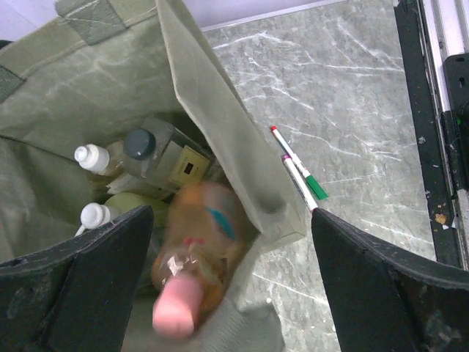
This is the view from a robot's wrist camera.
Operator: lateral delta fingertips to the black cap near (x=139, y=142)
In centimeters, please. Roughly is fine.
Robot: I'd say 11 cm left.
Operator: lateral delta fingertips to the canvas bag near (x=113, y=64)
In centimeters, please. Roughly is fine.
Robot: I'd say 12 cm left.
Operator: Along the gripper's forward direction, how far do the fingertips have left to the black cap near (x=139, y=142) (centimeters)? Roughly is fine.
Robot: Roughly 15 cm ahead of the tips.
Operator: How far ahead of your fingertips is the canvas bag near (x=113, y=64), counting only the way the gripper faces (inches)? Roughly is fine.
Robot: 7 in or so.
